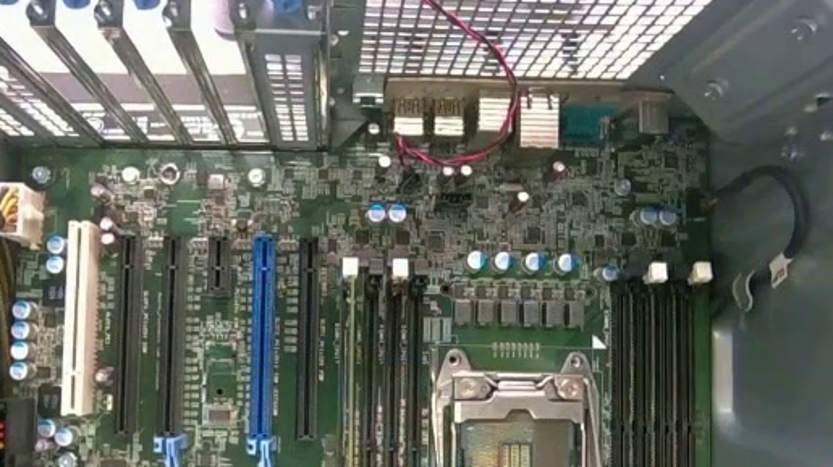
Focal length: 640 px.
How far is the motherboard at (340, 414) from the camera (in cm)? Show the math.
True span ≈ 30.6 cm
Endpoints: (40, 428), (709, 399)
Apparent span = sqrt((709 - 40)^2 + (428 - 399)^2) = 670 px
Distance from the camera = focal length * true span / apparent span = 640 * 30.6 / 670 = 29.2 cm
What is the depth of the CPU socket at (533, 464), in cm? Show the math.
True span ≈ 7.8 cm
Endpoints: (430, 462), (600, 466)
Apparent span = sqrt((600 - 430)^2 + (466 - 462)^2) = 170 px
Distance from the camera = focal length * true span / apparent span = 640 * 7.8 / 170 = 29.4 cm
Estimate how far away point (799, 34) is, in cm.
18.9
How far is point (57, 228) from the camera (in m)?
0.295
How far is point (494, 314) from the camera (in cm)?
29.4
